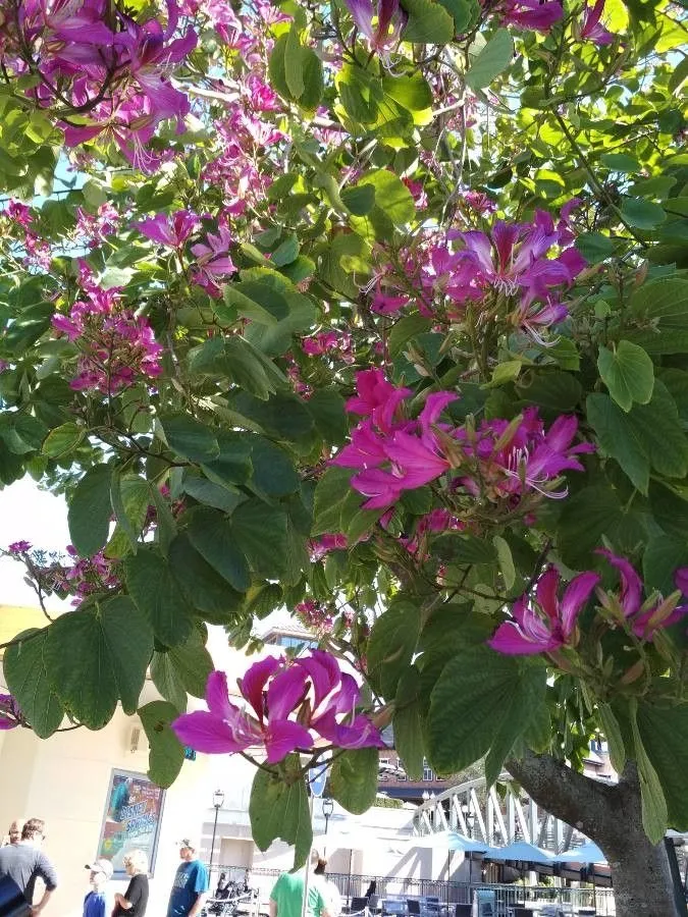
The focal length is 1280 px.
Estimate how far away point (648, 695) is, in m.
2.650
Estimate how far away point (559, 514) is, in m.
2.761
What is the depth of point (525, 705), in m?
2.660
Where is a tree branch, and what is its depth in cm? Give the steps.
Position in the image: (566, 793)
Edges: (512, 759), (609, 818)
Size in pixels = sqrt((609 - 512)^2 + (818 - 759)^2) = 114 px
Actual size: about 34.0 cm
Depth = focal length * actual size / size in pixels = 1280 * 34.0 / 114 = 381.8 cm
